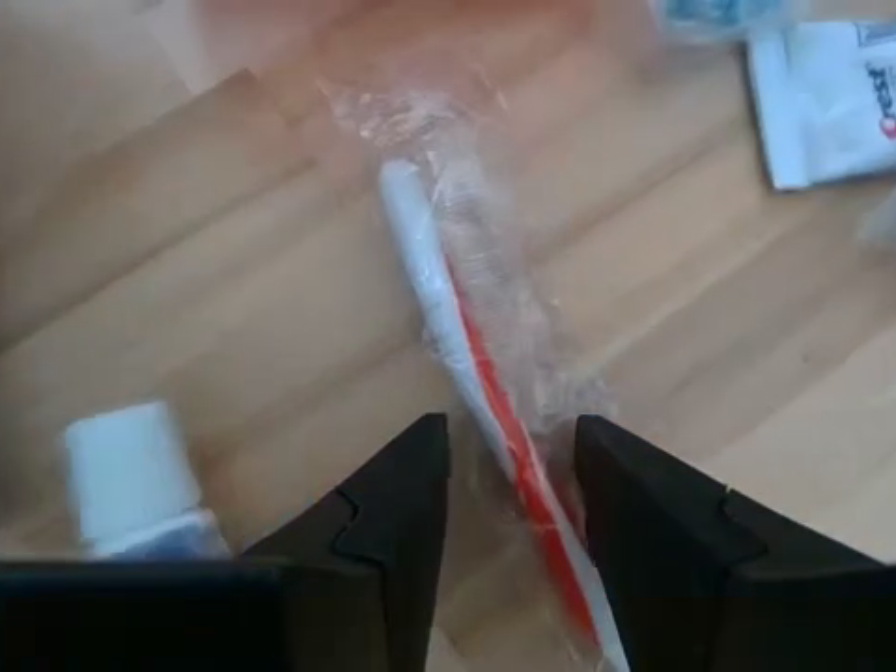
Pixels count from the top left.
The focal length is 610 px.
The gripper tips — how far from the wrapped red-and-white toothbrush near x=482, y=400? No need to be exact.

1 cm.

